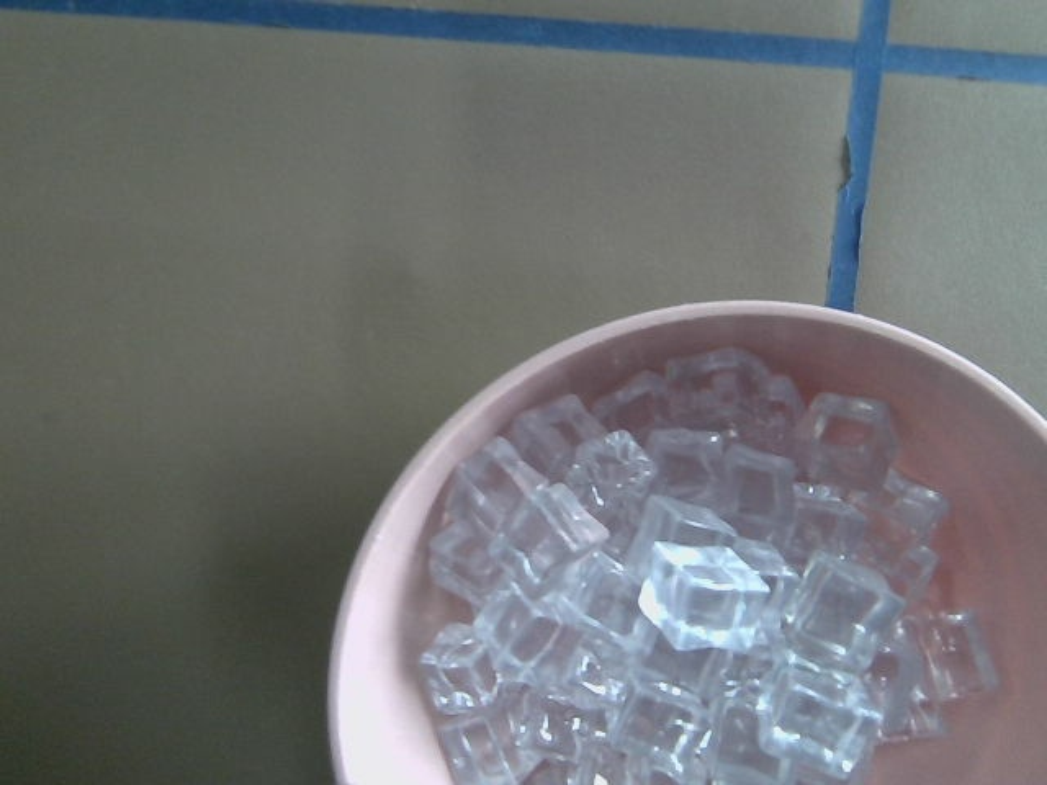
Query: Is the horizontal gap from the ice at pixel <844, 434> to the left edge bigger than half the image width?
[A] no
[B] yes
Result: B
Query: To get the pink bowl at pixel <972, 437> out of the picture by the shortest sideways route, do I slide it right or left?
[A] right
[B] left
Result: A
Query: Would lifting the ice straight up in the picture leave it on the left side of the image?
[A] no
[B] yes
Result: A
